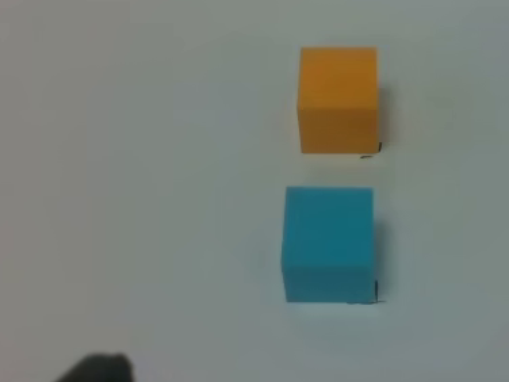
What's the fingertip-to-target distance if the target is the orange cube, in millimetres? 301 millimeters
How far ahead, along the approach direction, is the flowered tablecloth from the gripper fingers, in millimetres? No flowered tablecloth in view, so I can't say.
